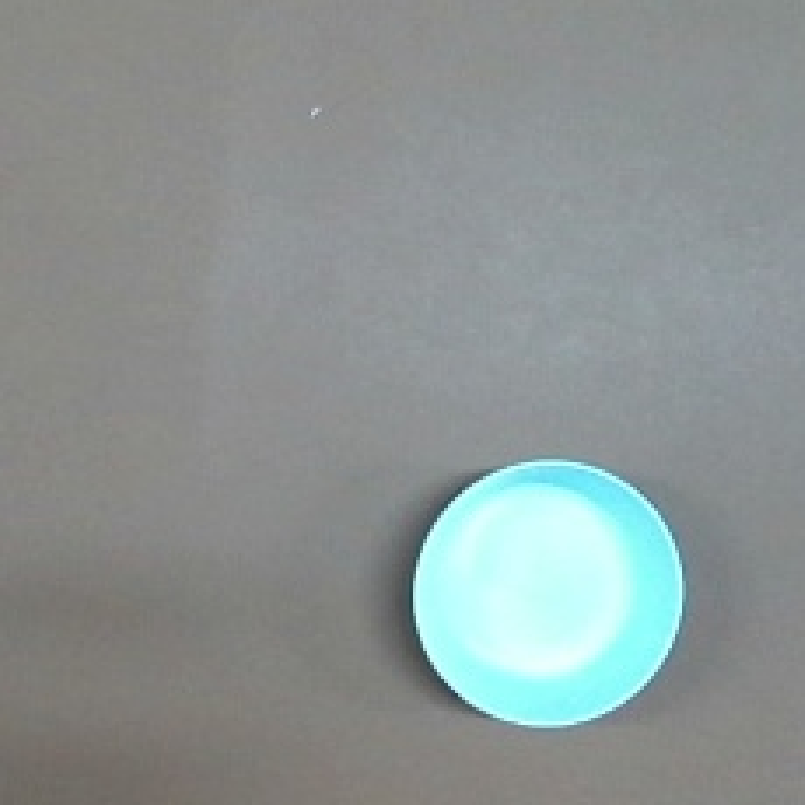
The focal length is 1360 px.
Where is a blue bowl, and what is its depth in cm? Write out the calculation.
Location: (547, 582)
Endpoints: (454, 688), (644, 498)
Size in the image = sqrt((644 - 454)**2 + (688 - 498)**2) = 269 px
True size ~ 12.1 cm
Distance = focal length * true size / size in the image = 1360 * 12.1 / 269 = 61.2 cm
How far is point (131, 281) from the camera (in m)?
0.627
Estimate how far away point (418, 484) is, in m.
0.636
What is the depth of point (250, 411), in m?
0.634
